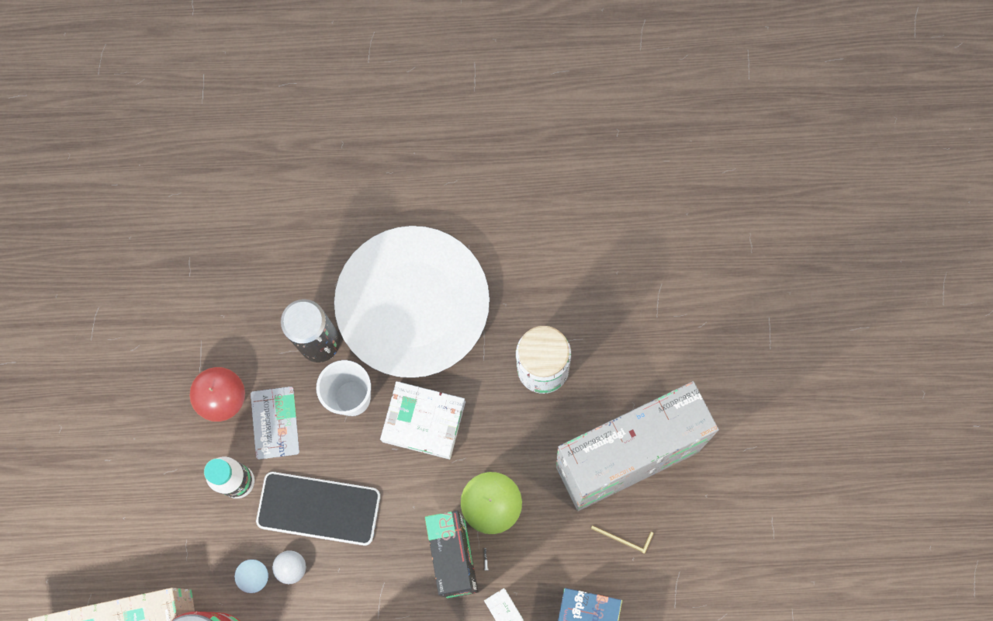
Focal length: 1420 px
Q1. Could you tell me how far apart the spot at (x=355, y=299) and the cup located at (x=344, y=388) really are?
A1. Roughly 0.11 metres in a straight line.

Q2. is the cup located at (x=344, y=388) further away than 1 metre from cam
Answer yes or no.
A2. yes

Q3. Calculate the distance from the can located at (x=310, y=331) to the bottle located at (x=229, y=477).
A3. I'd say 0.20 metres.

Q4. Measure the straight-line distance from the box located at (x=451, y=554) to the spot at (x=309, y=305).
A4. That's roughly 0.34 metres.

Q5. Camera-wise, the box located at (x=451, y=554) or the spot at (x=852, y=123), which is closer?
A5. Looks like the box located at (x=451, y=554).

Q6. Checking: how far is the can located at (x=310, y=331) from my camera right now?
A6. Looks like 1.67 metres.

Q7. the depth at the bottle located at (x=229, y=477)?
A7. Depth: 1.66 metres.

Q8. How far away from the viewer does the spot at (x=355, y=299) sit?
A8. Its depth is about 1.81 metres.

